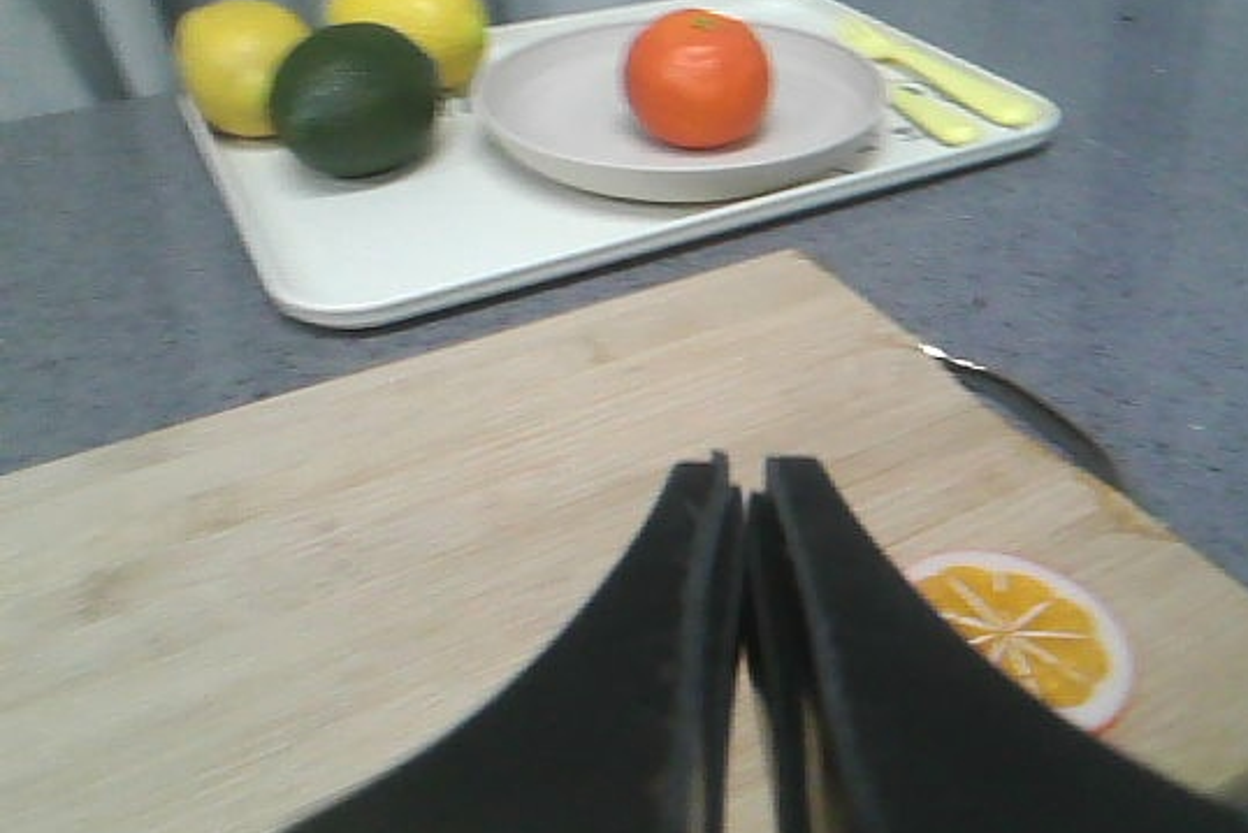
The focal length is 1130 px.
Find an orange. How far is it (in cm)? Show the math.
Position in the image: (1028, 620)
Edge pixels: (943, 555), (1129, 694)
Span in the image = sqrt((1129 - 943)^2 + (694 - 555)^2) = 232 px
Physical span: about 5.4 cm
Distance from the camera = focal length * physical span / span in the image = 1130 * 5.4 / 232 = 26.3 cm
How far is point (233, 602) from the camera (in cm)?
28.5
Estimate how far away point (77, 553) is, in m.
0.297
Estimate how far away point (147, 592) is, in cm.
28.7
